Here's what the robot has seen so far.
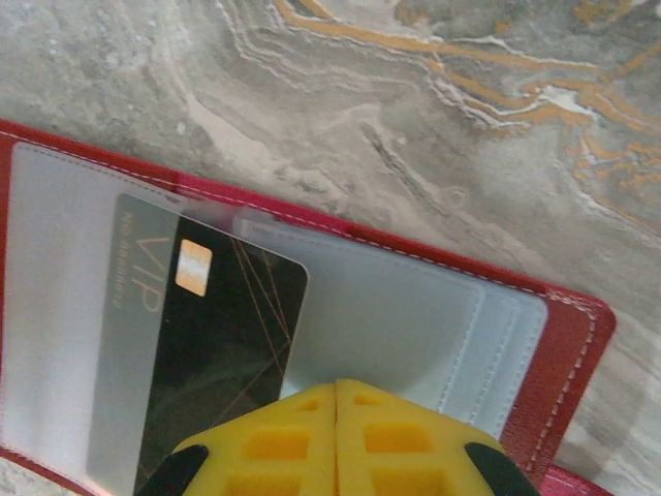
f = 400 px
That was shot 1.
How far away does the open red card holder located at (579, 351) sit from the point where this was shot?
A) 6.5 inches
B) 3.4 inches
B
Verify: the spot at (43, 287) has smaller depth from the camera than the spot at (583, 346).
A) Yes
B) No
B
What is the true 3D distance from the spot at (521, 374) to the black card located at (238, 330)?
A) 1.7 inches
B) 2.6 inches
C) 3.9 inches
B
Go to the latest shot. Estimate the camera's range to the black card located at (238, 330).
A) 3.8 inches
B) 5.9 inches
A
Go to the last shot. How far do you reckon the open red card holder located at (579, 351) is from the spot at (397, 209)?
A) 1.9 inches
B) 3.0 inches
A
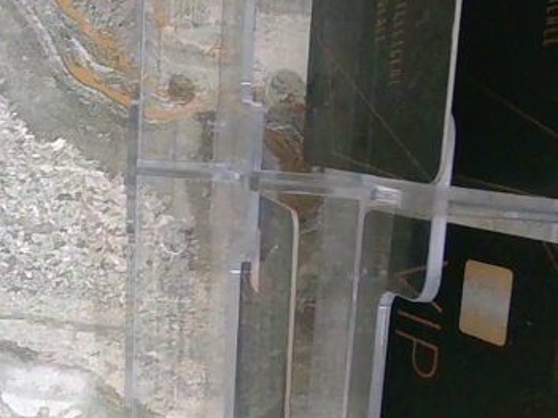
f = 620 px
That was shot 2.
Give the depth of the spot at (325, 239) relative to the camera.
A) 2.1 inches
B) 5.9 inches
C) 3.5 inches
B
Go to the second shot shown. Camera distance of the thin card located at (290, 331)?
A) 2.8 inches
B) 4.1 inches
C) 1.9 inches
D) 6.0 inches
D
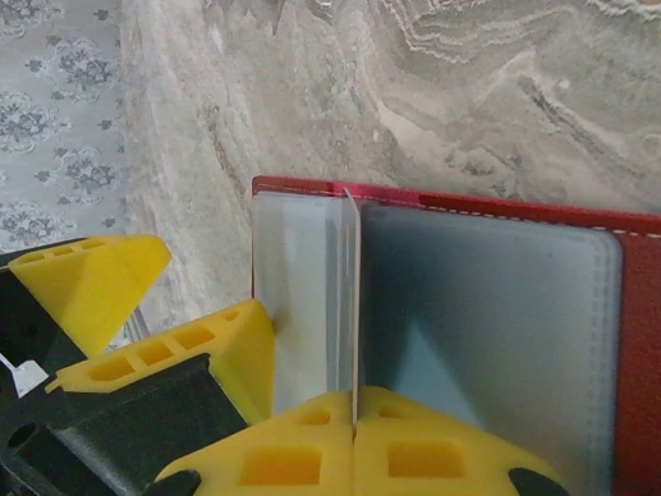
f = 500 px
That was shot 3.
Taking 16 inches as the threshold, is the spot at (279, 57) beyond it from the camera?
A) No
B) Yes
A
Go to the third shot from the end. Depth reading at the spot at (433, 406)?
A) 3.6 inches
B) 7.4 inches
A
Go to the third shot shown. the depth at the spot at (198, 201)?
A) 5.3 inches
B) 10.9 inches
B
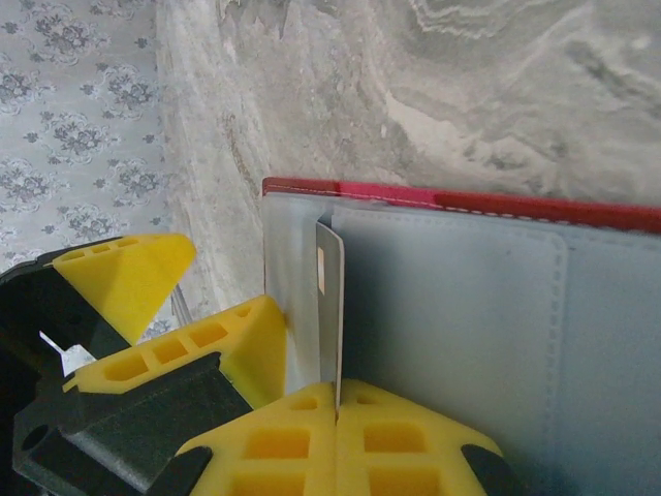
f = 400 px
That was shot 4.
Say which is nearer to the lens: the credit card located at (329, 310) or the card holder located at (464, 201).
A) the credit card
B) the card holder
B
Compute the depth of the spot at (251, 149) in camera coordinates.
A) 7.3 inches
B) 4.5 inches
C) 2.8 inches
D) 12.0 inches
A
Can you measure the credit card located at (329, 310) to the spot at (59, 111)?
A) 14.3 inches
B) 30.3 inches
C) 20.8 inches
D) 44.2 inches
C
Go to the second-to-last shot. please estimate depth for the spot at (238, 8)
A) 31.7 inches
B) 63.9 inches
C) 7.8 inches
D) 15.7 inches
C
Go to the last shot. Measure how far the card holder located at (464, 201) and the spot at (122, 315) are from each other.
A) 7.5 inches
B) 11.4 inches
A
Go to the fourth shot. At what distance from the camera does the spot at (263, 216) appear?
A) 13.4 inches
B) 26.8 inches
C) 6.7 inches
C
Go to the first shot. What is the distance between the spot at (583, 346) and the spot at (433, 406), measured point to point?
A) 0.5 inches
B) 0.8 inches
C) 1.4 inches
C
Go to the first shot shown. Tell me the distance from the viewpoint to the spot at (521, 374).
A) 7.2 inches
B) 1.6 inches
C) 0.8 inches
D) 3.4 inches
D
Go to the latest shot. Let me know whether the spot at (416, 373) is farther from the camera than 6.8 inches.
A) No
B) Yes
A
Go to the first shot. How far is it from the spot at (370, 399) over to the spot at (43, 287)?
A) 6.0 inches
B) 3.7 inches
B
